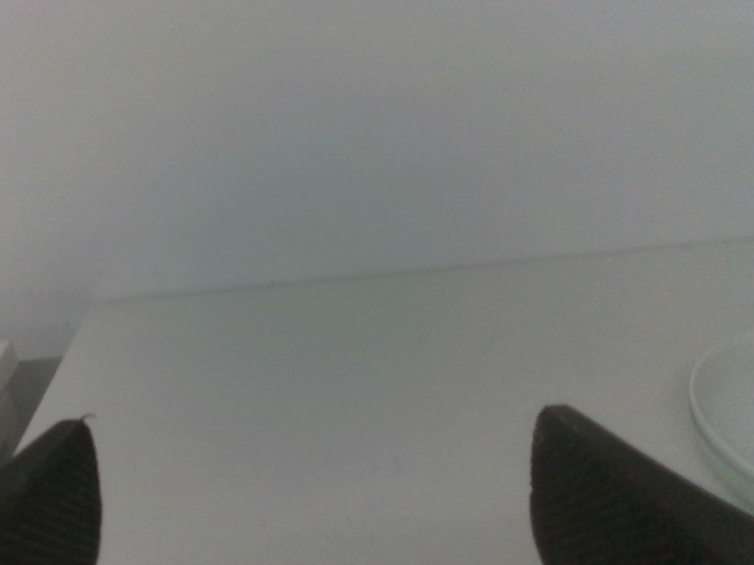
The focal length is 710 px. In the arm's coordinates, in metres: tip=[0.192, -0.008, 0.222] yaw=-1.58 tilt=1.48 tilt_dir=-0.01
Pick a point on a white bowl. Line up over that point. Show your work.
White bowl: pixel (743, 371)
Spot straight below the gripper: below the picture
Error right in the picture ≈ 0.271 m
Error up in the picture ≈ 0.287 m
Picture right, in the arm's axes = (cos(yaw), sin(yaw)) = (cos(-1.58), sin(-1.58)) = (-0.009, -1.000)
Picture up, in the arm's axes = (-sin(yaw), cos(yaw)) = (1.000, -0.009)
Move = error right × picture right + error up × picture up = 0.271 × (-0.009, -1.000) + 0.287 × (1.000, -0.009) = (0.285, -0.274) m
Goal = tip + move = (0.192, -0.008) + (0.285, -0.274) = (0.477, -0.282) m
Distance to move = √(0.285² + (-0.274)²) = 0.395 m
Lined up before the move (within 0.02 m)? 0.395 ≥ 0.02, so no
